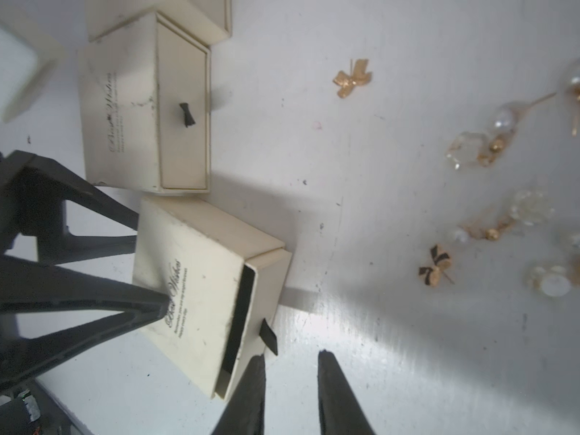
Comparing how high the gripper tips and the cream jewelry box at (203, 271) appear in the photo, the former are lower.
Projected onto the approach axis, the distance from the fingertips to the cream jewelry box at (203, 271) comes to 3.3 cm.
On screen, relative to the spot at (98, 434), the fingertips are higher.
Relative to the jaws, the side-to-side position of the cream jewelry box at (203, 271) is 3.6 cm to the left.
